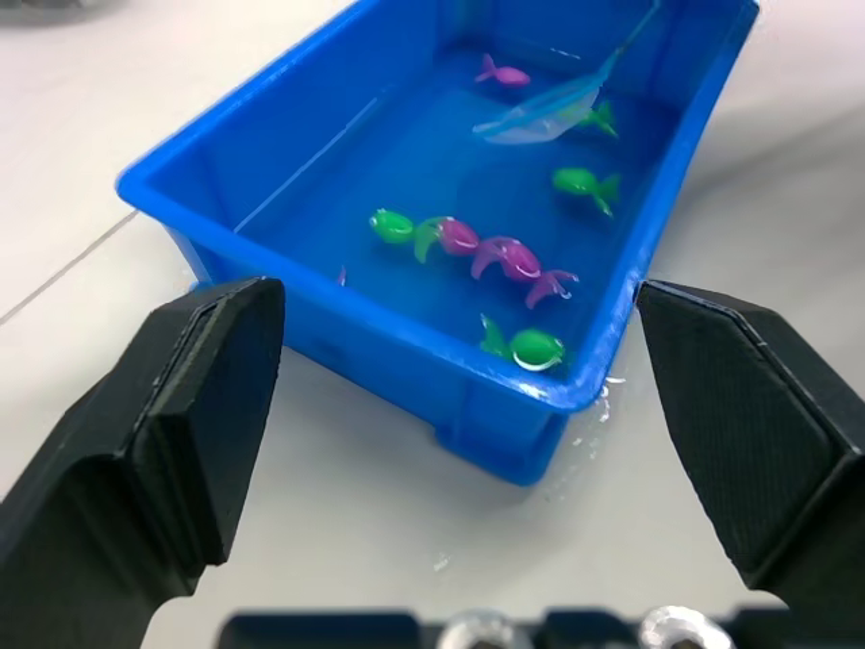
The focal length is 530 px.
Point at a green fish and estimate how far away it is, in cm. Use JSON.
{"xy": [572, 181], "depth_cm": 28.6}
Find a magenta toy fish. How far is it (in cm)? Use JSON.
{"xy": [518, 260], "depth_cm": 25.0}
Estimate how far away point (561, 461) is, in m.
0.225
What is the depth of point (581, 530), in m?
0.208
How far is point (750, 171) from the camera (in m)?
0.337
